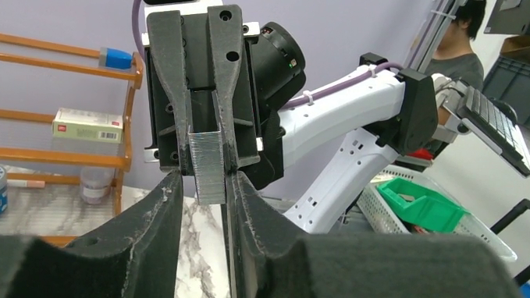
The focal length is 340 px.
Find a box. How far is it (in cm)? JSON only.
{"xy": [80, 125], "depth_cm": 56.7}
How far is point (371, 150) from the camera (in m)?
0.470
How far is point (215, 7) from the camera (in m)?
0.214
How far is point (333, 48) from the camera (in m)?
0.687
